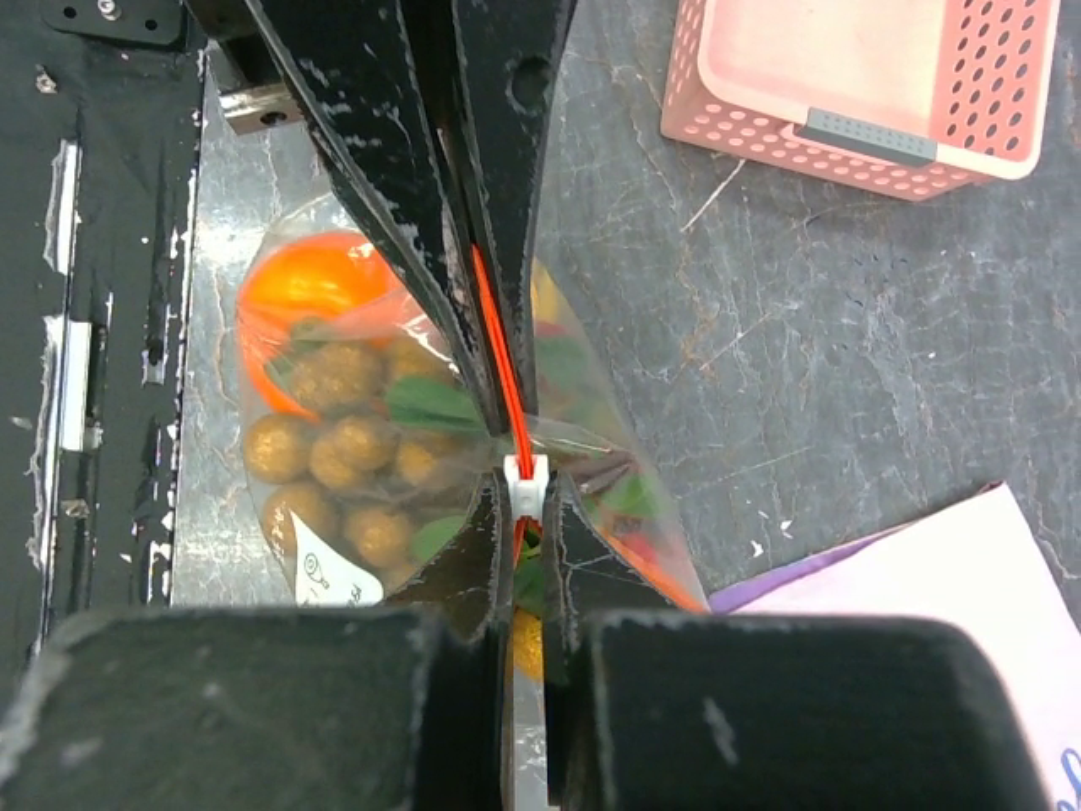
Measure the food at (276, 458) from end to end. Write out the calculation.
Real size ≈ 2.3 cm
Edge pixels: (276, 414), (276, 484)
Size in pixels = 484 − 414 = 70 px
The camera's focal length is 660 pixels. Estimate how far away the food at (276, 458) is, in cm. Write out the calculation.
Distance from the camera = focal length × real size ÷ size in pixels = 660 × 2.3 ÷ 70 = 21.7 cm
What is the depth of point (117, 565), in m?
0.356
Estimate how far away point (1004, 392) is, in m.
0.458
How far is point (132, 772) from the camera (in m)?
0.029
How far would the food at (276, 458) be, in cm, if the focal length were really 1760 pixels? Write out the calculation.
Distance from the camera = focal length × real size ÷ size in pixels = 1760 × 2.3 ÷ 70 = 57.8 cm
